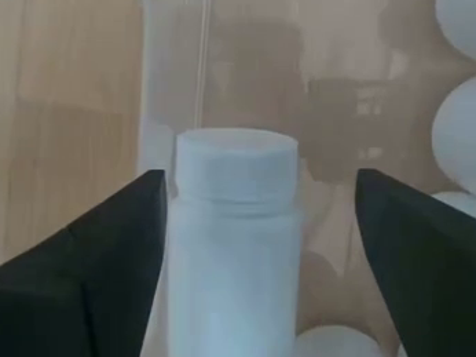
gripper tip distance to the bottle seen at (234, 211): 0.014 m.
